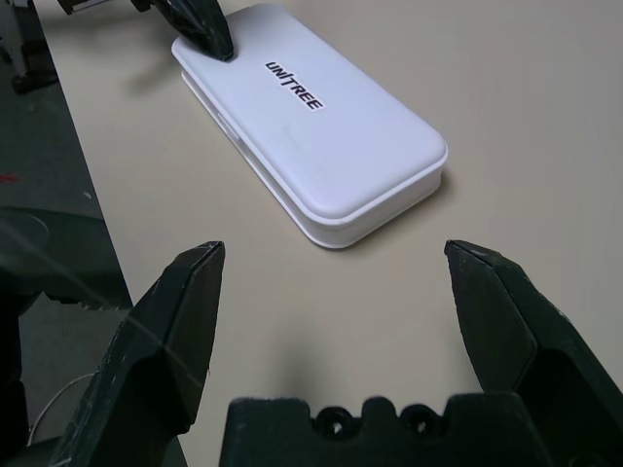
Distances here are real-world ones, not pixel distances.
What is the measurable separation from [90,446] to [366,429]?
43mm

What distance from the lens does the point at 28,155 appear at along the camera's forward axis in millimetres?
1397

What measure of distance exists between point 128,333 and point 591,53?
1.113 feet

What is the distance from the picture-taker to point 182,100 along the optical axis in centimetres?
26.5

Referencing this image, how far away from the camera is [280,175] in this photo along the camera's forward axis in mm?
194

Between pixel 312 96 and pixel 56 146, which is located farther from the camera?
pixel 56 146

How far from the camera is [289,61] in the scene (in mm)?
241

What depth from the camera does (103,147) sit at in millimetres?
245

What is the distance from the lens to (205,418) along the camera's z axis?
0.514 feet

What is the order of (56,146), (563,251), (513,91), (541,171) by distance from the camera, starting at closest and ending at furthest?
(563,251) → (541,171) → (513,91) → (56,146)

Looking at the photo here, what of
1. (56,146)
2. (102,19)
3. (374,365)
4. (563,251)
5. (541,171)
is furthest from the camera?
(56,146)

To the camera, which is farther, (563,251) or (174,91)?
(174,91)

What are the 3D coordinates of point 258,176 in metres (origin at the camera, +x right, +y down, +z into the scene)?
(-0.027, -0.033, 0.225)

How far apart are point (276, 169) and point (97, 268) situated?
0.306 metres

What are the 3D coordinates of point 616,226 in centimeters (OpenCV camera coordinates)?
(16.0, -0.4, 19.4)

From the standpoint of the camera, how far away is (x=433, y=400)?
156mm

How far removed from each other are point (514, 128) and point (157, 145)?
0.732 feet

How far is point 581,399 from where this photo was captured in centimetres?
6.9

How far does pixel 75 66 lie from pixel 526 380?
34.9 centimetres

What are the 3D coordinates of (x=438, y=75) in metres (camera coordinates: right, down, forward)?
(0.092, -0.110, 0.264)

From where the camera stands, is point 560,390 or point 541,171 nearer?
point 560,390

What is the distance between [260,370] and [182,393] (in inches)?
3.45

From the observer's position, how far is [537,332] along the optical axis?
0.251ft
